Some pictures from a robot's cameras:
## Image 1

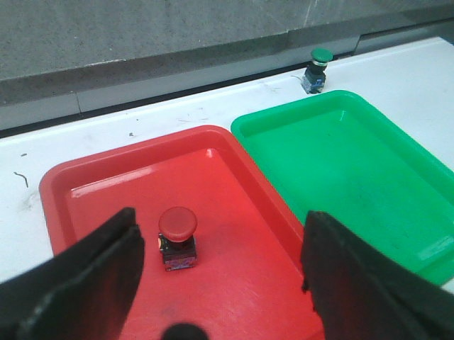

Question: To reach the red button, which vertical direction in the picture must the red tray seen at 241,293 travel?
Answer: Up

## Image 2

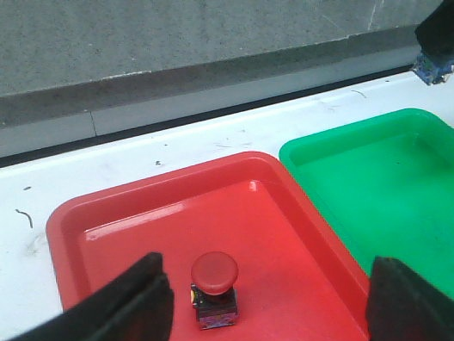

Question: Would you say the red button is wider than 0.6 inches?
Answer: Yes

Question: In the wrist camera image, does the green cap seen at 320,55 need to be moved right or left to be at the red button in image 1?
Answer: Left

